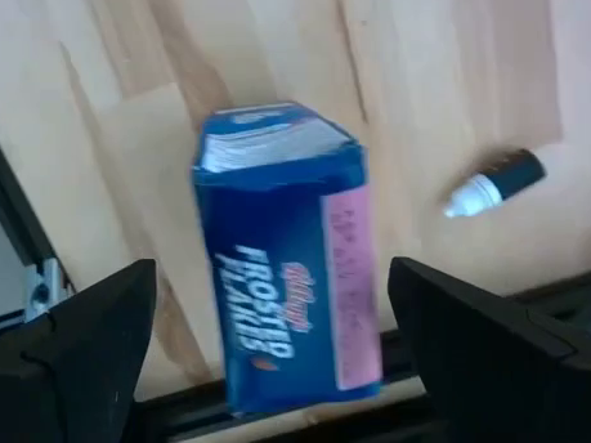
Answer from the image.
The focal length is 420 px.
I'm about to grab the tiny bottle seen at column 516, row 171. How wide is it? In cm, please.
1.8 cm
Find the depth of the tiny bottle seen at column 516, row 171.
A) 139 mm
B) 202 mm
B)
